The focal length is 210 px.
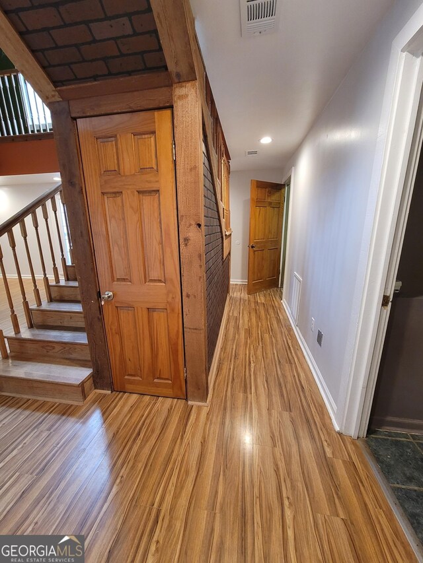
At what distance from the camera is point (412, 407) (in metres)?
1.41

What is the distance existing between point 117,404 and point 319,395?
1626 mm

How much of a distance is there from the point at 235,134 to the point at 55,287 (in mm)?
2709

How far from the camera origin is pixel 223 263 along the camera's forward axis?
9.45 feet

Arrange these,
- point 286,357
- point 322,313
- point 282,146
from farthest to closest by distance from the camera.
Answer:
point 282,146 → point 286,357 → point 322,313

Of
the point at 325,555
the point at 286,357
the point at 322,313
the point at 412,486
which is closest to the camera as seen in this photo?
the point at 325,555

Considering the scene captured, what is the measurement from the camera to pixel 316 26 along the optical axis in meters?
1.13

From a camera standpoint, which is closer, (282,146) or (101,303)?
(101,303)

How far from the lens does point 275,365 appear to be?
2.12 meters

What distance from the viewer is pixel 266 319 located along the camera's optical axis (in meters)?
3.14

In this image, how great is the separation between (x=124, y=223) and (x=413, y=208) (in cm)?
175

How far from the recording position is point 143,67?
3.98 ft

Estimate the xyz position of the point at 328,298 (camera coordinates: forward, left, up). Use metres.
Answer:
(1.74, -0.95, -0.14)

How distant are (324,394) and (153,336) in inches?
56.1

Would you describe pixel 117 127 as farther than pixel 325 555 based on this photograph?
Yes

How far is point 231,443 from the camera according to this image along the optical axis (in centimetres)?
136

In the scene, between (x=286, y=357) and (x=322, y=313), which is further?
(x=286, y=357)

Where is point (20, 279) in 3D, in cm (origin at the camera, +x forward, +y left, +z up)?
(209, 186, 2)

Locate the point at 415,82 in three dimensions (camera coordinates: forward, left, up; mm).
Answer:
(954, -911, 889)

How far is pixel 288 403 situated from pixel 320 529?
0.73 meters

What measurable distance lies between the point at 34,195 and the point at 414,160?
273 inches

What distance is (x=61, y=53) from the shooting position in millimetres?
1168

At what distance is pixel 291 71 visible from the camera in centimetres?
147
